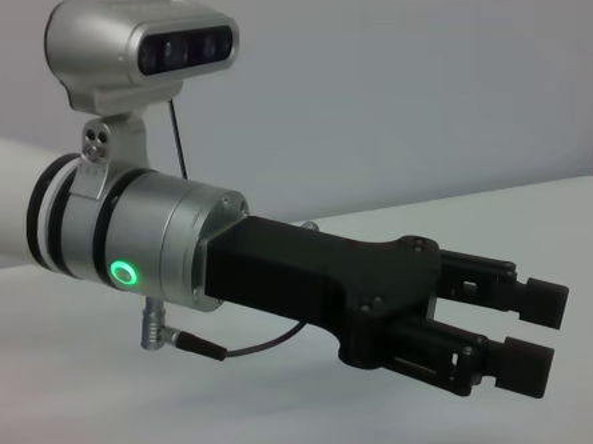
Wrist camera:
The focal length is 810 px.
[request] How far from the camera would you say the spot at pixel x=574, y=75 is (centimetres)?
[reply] Approximately 74.0cm.
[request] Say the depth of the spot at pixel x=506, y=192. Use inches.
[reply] 28.7in or so.
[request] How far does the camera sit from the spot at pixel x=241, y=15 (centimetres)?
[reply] Close to 66.2cm.
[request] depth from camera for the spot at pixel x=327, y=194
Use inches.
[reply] Roughly 29.3in from the viewpoint.
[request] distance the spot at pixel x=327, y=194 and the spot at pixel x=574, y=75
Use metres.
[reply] Around 0.255m.
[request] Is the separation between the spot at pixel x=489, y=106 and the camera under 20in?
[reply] No
